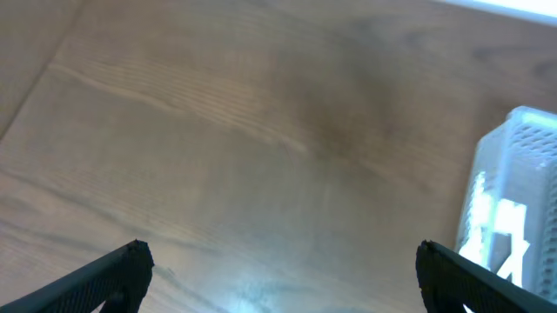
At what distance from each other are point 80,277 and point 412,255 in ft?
1.354

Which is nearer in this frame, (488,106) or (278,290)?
(278,290)

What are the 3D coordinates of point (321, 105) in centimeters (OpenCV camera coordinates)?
(6.6, -8.2, 45.6)

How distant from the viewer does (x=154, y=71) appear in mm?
493

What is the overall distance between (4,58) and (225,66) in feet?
1.379

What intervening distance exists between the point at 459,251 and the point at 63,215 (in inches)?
23.14

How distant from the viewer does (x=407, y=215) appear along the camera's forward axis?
15.93 inches

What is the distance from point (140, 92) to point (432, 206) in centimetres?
50.2

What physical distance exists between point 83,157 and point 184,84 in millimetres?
205

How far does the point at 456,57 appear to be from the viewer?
46.2cm

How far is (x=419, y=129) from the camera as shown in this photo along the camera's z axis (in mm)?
435

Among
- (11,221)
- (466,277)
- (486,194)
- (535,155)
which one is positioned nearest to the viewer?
(466,277)

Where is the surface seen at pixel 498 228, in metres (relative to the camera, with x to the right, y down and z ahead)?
(0.304, 0.100, 0.391)

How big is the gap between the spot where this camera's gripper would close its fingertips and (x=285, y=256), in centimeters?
32.5

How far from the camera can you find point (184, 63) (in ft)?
1.618

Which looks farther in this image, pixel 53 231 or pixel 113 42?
pixel 113 42

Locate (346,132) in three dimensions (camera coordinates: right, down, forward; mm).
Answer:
(103, -38, 442)

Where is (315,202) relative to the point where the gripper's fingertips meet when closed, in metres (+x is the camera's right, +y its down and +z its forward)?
(0.053, 0.033, 0.323)

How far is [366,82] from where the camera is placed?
1.514 ft

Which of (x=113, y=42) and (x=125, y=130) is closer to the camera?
(x=125, y=130)

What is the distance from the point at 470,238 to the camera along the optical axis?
0.368m

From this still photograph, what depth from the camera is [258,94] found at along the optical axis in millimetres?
468

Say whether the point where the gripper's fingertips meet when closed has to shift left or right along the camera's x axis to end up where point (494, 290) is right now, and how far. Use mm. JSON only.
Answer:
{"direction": "right", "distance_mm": 48}

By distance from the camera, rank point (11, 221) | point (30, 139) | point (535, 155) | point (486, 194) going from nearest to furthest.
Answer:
point (486, 194) < point (535, 155) < point (11, 221) < point (30, 139)

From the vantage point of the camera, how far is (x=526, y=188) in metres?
0.401

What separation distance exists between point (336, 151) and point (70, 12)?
0.569m

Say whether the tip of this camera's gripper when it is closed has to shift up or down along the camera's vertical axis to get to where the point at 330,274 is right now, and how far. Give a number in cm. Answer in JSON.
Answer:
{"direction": "down", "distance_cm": 13.0}
